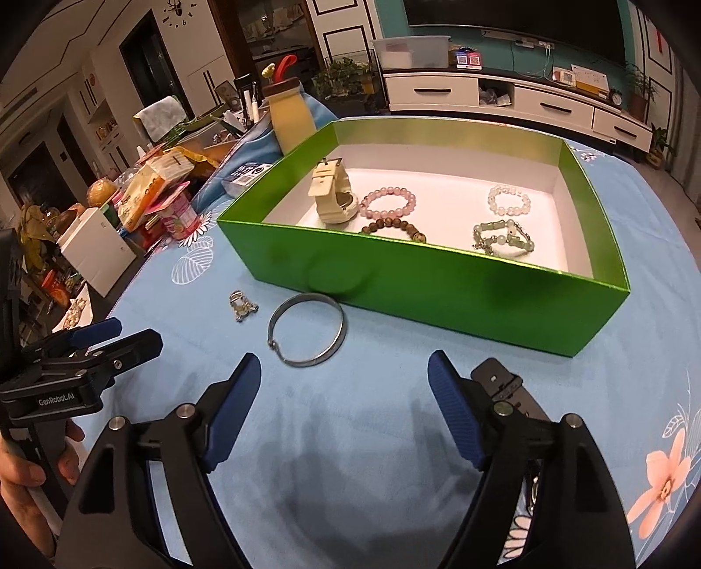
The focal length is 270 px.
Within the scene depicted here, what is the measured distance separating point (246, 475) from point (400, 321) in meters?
0.151

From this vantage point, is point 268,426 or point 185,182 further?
point 185,182

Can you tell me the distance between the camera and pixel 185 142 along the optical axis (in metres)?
0.444

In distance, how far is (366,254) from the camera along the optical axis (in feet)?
0.479

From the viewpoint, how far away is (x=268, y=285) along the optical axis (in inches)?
9.31

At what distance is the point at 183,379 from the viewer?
0.190 metres

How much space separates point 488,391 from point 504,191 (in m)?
0.230

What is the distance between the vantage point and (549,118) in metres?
1.104

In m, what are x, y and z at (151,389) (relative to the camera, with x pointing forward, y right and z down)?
(0.189, -0.181, 0.098)

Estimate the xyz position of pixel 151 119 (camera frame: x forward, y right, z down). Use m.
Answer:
(0.399, -0.438, -0.373)

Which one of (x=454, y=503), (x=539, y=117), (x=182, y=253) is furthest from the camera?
(x=539, y=117)

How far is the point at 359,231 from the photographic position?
253 millimetres

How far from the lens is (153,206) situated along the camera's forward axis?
308 mm

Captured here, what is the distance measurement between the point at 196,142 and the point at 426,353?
0.556m

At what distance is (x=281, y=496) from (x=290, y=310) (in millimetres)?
141

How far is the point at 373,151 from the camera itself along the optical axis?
0.302 m

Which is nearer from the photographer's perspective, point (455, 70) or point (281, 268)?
point (281, 268)

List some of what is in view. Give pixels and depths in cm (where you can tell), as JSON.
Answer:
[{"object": "small silver brooch", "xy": [241, 304], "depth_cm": 21.3}, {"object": "black watch", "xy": [504, 385], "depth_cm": 11.2}, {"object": "green box", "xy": [438, 285], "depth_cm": 14.0}, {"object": "silver bangle", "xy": [306, 335]}, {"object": "cream watch", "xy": [333, 193], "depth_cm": 22.3}, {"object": "pink bead bracelet", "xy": [387, 204]}]
